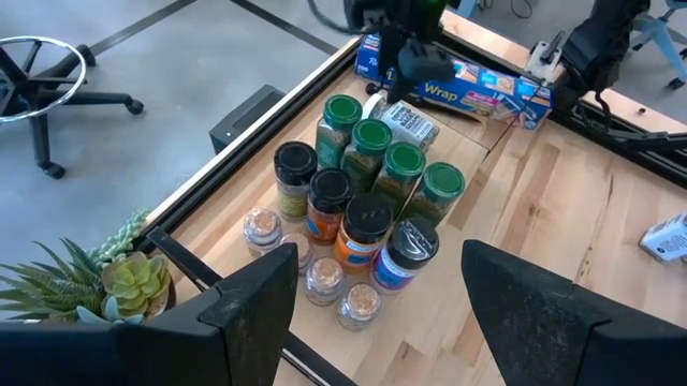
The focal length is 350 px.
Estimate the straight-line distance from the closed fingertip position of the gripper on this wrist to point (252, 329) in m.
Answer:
0.049

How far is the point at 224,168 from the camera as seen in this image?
498 mm

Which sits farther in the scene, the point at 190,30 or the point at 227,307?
the point at 190,30

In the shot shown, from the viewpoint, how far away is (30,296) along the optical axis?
297 mm

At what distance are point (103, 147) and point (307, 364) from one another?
60.95 inches

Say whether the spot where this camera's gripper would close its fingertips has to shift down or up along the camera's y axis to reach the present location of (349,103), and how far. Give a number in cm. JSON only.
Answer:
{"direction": "up", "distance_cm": 12.4}

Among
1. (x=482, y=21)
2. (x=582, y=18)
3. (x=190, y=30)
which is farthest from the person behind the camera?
(x=582, y=18)

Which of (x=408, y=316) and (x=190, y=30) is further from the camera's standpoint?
(x=190, y=30)

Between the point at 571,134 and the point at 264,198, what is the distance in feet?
1.861

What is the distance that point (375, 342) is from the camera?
1.353ft

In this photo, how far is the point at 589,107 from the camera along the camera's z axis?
65.1 centimetres

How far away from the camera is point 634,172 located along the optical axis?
0.613m

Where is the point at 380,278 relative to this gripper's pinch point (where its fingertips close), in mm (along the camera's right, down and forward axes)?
(27, 69, 263)

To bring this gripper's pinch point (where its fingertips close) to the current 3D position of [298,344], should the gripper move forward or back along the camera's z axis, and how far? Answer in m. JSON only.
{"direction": "forward", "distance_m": 0.126}

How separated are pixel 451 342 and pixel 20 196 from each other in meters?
1.565

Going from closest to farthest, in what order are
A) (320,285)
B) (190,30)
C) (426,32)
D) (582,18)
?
(320,285)
(426,32)
(190,30)
(582,18)

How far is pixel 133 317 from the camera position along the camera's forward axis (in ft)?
1.054

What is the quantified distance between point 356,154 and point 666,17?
9.572 ft

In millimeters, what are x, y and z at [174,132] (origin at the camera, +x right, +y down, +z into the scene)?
(-738, -274, 1490)

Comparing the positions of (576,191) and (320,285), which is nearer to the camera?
(320,285)

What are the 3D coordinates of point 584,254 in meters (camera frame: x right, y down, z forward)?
(0.355, 0.088, 0.512)

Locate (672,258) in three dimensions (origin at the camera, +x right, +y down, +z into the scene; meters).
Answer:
(0.501, 0.097, 0.527)

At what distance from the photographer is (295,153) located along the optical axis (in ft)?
1.158

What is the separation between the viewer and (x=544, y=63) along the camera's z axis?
0.720 meters

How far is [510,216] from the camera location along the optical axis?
20.85 inches

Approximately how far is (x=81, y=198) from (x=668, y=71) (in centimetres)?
327.8

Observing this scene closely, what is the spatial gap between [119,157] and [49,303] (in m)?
1.300
